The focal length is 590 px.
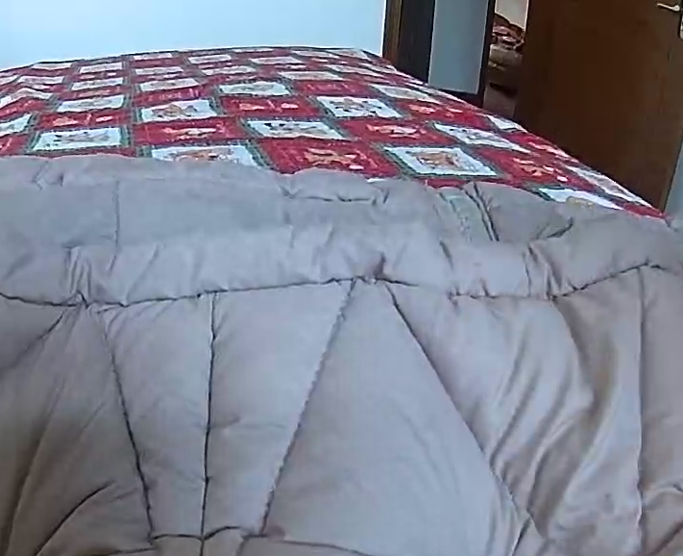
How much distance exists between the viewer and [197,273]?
171 mm

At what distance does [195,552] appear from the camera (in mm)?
101

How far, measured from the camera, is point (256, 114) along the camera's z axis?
536mm

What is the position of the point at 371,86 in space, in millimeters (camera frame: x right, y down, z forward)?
(45, -248, 723)

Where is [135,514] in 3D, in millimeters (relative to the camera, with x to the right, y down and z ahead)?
(-42, 48, 107)

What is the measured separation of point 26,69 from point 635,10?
2.01 metres

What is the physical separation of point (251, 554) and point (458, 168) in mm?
377

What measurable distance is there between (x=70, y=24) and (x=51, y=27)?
0.212 feet

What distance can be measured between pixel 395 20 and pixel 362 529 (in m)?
2.24

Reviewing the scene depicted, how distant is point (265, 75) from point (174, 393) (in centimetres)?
68.2

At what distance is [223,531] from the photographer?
10.6 cm

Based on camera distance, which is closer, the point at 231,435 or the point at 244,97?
the point at 231,435

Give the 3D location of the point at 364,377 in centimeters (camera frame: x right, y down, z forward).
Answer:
(0.6, 2.5, 14.9)

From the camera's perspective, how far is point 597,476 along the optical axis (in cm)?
13.3

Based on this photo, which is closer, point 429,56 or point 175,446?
point 175,446

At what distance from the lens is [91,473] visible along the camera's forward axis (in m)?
0.11

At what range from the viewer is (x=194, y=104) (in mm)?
573

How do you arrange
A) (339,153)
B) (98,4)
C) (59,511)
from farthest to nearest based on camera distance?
(98,4)
(339,153)
(59,511)

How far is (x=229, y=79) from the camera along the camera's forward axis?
70.7 cm

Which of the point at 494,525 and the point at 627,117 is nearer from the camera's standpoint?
the point at 494,525

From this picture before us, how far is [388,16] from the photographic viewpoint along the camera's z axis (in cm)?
206.1

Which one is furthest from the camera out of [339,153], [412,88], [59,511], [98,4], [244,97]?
[98,4]

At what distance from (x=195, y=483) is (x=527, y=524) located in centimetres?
7.9
